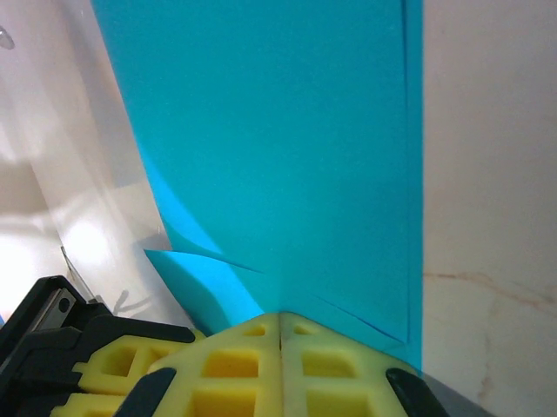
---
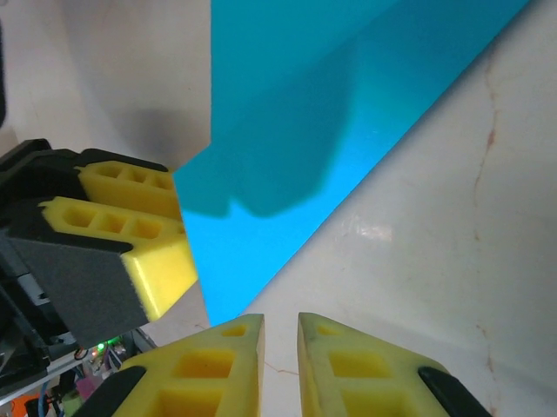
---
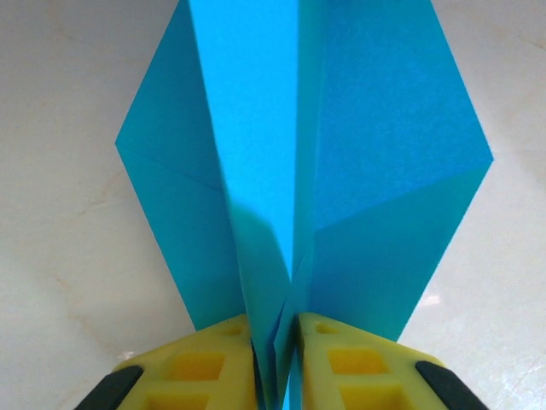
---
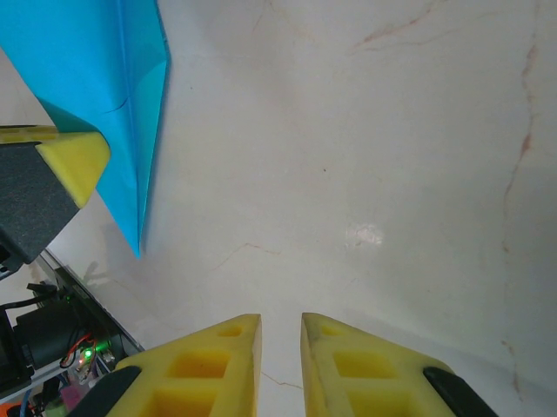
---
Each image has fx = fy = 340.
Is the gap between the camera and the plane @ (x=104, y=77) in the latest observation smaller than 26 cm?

yep

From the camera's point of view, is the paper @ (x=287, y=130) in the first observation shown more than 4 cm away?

yep

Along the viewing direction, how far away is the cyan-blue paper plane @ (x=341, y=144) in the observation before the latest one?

9.4 cm

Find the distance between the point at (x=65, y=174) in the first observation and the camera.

31.5 cm

